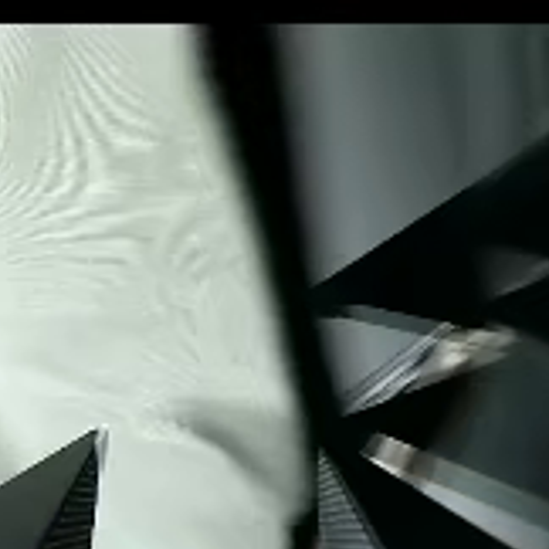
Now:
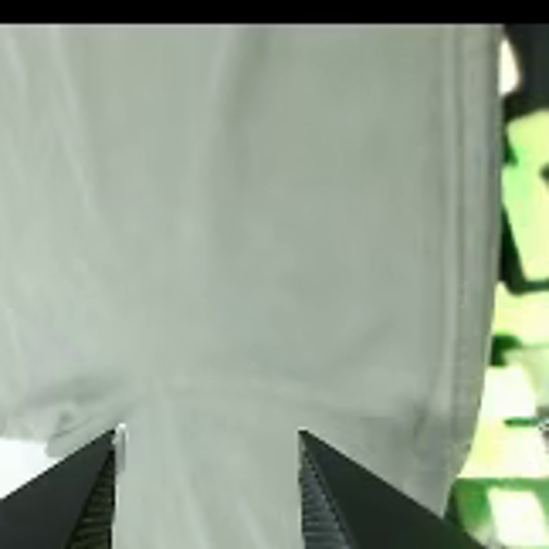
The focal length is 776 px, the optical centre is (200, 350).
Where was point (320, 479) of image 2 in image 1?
on the gripper
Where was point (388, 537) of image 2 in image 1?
on the gripper
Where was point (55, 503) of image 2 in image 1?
on the gripper
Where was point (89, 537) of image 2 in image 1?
on the gripper
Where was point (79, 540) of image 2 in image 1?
on the gripper
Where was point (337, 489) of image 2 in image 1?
on the gripper
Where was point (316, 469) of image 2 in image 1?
on the gripper
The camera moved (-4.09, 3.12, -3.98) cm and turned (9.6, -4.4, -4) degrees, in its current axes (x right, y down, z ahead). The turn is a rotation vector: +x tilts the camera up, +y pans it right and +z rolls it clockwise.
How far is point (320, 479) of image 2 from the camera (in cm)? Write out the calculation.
Same point in image 1: it moves with the camera, so can't triangulate
Depth by eye ≈ 17.3 cm
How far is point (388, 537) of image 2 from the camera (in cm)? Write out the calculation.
Same point in image 1: it moves with the camera, so can't triangulate
Depth by eye ≈ 14.1 cm
